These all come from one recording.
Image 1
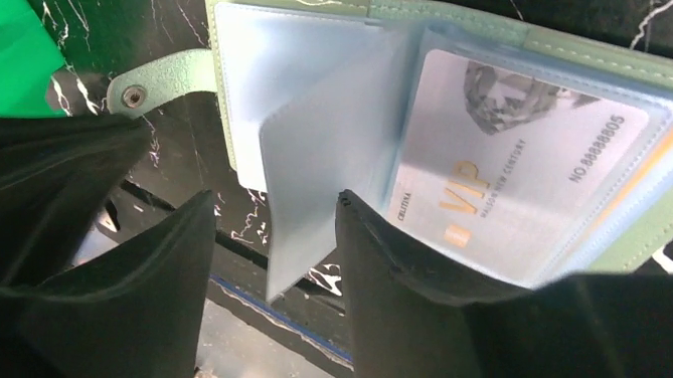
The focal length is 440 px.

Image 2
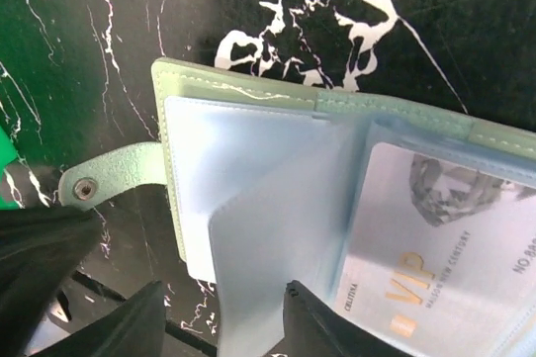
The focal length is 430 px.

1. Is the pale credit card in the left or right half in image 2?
Right
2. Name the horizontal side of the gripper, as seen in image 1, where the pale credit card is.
Right
